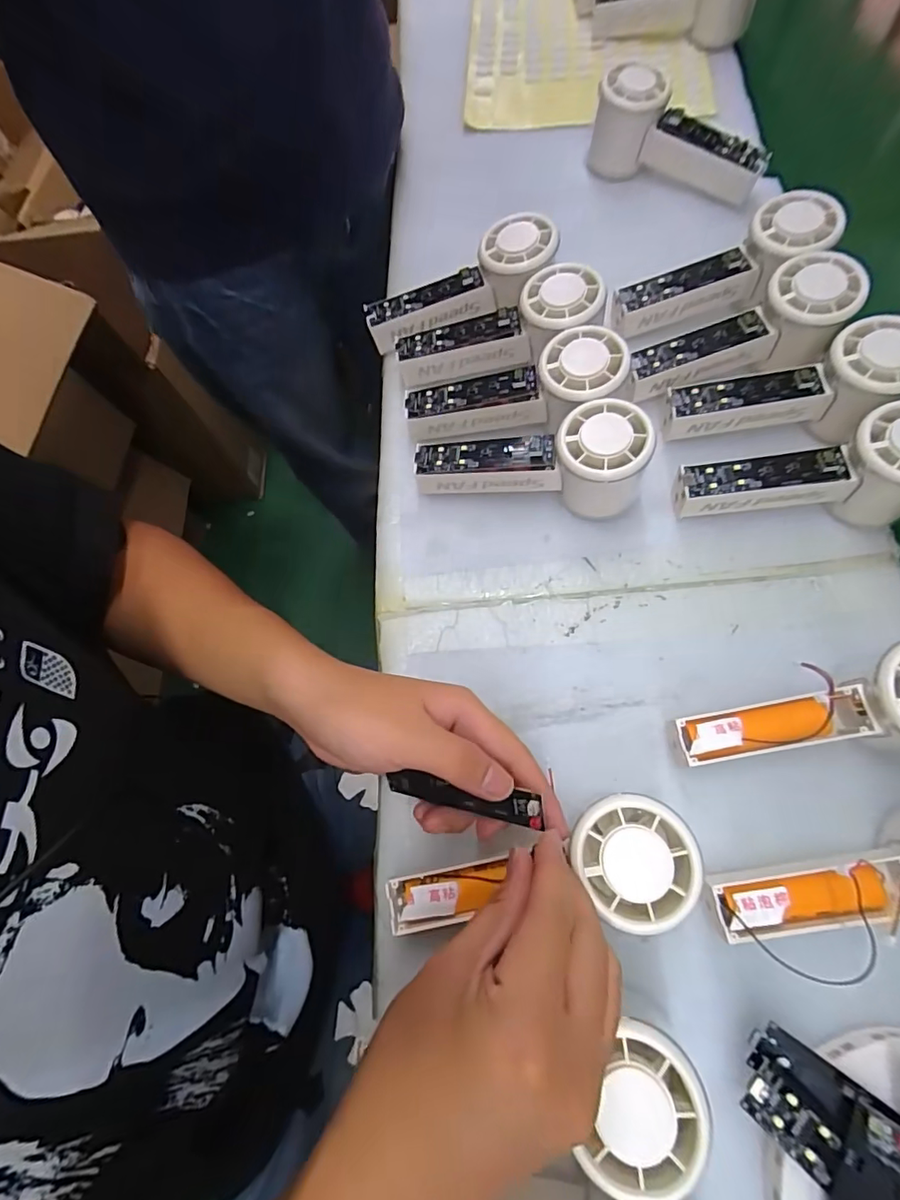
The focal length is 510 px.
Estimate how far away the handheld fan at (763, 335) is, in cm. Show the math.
Endpoints: (633, 401), (861, 266)
Physical size ≈ 18.7 cm
Size in pixels = √((861 − 633)² + (401 − 266)²) = 265 px
Depth = focal length × physical size ÷ size in pixels = 510 × 18.7 ÷ 265 = 36.0 cm
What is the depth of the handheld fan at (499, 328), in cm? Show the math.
Endpoints: (402, 382), (604, 283)
Physical size ≈ 16.5 cm
Size in pixels = √((604 − 402)² + (382 − 283)²) = 225 px
Depth = focal length × physical size ÷ size in pixels = 510 × 16.5 ÷ 225 = 37.4 cm
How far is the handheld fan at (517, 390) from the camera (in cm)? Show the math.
Endpoints: (410, 438), (629, 354)
Physical size ≈ 16.6 cm
Size in pixels = √((629 − 410)² + (438 − 354)²) = 235 px
Depth = focal length × physical size ÷ size in pixels = 510 × 16.6 ÷ 235 = 36.0 cm
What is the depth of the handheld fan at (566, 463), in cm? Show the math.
Endpoints: (414, 454), (654, 453)
Physical size ≈ 16.1 cm
Size in pixels = √((654 − 414)² + (454 − 453)²) = 240 px
Depth = focal length × physical size ÷ size in pixels = 510 × 16.1 ÷ 240 = 34.2 cm
